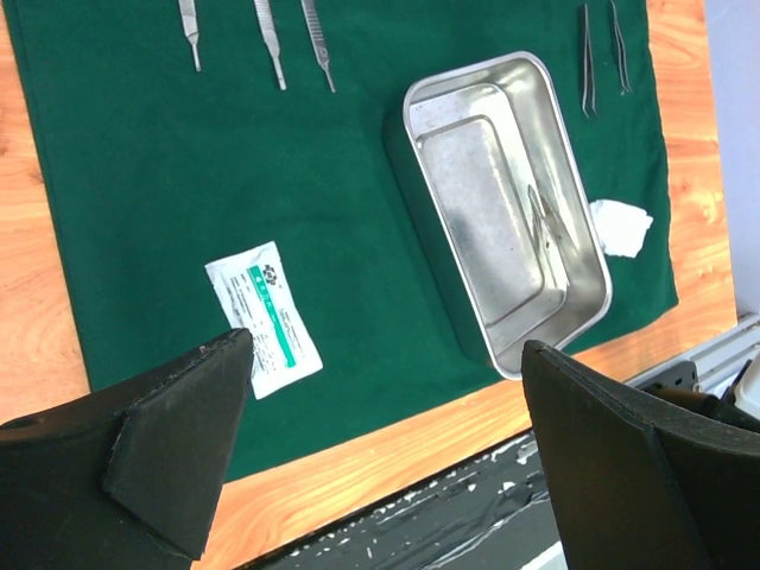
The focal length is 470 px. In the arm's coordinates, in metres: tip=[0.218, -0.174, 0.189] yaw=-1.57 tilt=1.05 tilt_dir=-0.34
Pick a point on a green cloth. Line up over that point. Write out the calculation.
Green cloth: pixel (178, 169)
Spot straight below the gripper: (250, 335)
Error right in the image ≈ -0.050 m
Error up in the image ≈ 0.099 m
Image right, in the arm's axes = (cos(yaw), sin(yaw)) = (cos(-1.57), sin(-1.57)) = (0.001, -1.000)
Image up, in the arm's axes = (-sin(yaw), cos(yaw)) = (1.000, 0.001)
Move = error right × image right + error up × image up = -0.050 × (0.001, -1.000) + 0.099 × (1.000, 0.001) = (0.099, 0.050) m
Target = tip + move = (0.218, -0.174) + (0.099, 0.050) = (0.317, -0.124) m
Length of the move = √(0.099² + 0.050²) = 0.111 m
Lined up before the move (within 0.02 m)? 0.111 ≥ 0.02, so no
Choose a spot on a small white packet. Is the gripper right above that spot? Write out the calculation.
Small white packet: pixel (249, 282)
Spot straight below the gripper: (250, 335)
Error right in the image ≈ -0.003 m
Error up in the image ≈ 0.034 m
Image right, in the arm's axes = (cos(yaw), sin(yaw)) = (cos(-1.57), sin(-1.57)) = (0.001, -1.000)
Image up, in the arm's axes = (-sin(yaw), cos(yaw)) = (1.000, 0.001)
Move = error right × image right + error up × image up = -0.003 × (0.001, -1.000) + 0.034 × (1.000, 0.001) = (0.034, 0.003) m
Target = tip + move = (0.218, -0.174) + (0.034, 0.003) = (0.252, -0.171) m
Length of the move = √(0.034² + 0.003²) = 0.034 m
Lined up (within 0.02 m)? 0.034 ≥ 0.02, so no
